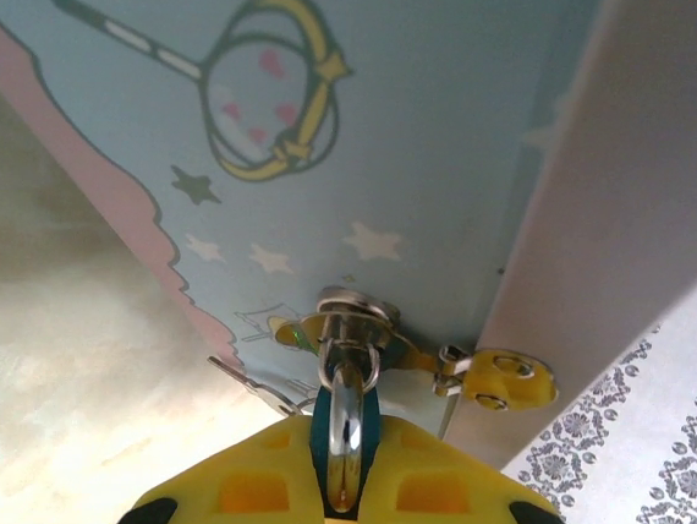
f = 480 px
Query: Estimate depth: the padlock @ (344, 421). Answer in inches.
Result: 2.6 inches
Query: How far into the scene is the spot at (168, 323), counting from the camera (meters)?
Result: 0.142 meters
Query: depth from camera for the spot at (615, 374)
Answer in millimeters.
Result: 599 millimeters
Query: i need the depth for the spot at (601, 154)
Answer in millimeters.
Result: 41 millimeters
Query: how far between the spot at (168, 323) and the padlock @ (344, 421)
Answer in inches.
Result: 3.6 inches
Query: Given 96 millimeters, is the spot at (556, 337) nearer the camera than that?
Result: yes
